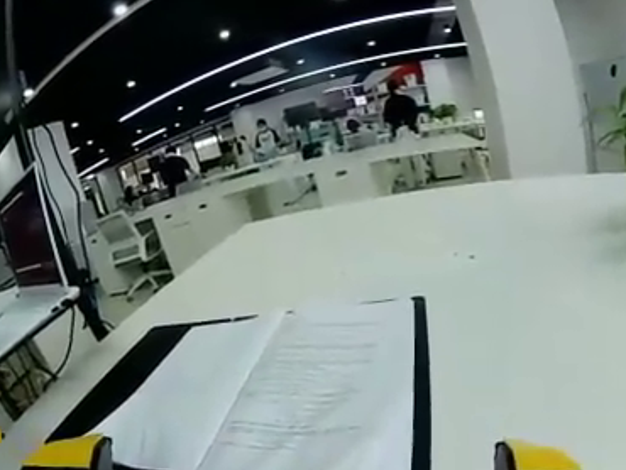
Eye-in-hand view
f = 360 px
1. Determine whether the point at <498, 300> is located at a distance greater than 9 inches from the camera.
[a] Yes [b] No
a
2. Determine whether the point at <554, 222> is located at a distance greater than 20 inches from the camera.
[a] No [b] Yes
b
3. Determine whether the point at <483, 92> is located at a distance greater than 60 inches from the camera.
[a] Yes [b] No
a
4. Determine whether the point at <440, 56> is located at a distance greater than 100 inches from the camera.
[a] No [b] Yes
b
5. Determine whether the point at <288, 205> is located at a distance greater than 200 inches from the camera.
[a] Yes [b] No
b
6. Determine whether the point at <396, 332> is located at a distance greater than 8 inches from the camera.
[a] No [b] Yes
b
